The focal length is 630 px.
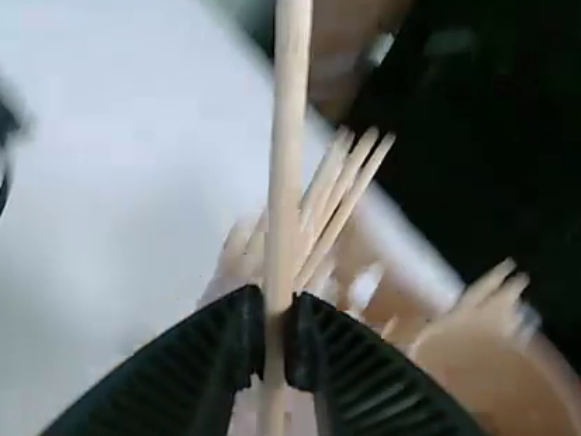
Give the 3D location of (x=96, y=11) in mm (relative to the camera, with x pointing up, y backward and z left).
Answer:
(154, -478, 145)

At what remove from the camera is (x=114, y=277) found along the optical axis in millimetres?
368

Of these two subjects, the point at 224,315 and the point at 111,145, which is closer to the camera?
the point at 224,315

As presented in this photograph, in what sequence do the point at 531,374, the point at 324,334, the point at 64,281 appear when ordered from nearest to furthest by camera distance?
the point at 324,334, the point at 531,374, the point at 64,281

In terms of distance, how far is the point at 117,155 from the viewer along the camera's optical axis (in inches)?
16.28

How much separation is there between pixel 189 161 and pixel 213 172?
0.018 meters

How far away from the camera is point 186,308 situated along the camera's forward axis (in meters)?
0.376

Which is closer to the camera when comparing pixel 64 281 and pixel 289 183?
pixel 289 183

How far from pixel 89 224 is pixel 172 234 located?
50 millimetres

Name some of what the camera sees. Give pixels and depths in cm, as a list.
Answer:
- cups (502, 380): 23.9 cm

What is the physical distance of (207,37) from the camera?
515 millimetres

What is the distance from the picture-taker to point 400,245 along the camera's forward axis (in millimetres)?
472

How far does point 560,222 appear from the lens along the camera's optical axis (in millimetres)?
666

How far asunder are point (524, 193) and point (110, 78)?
0.455 m

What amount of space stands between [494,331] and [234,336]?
142 millimetres

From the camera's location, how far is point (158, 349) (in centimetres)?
11.2

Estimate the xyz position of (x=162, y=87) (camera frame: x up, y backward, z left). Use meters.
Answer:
(0.095, -0.462, 0.093)

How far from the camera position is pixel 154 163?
42.2cm
